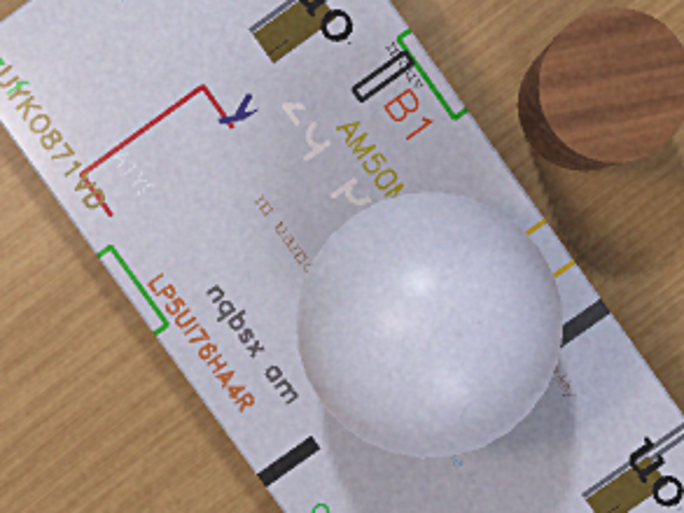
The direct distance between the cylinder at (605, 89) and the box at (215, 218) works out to 9.6 cm.
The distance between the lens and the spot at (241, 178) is 26.4 cm.
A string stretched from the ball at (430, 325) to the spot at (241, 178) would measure 7.7 cm.
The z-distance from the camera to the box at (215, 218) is 26.4 cm.
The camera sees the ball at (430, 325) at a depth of 20.6 cm.
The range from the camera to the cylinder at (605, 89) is 24.8 cm.
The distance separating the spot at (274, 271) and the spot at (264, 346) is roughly 1.8 cm.
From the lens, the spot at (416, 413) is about 21.2 cm away.
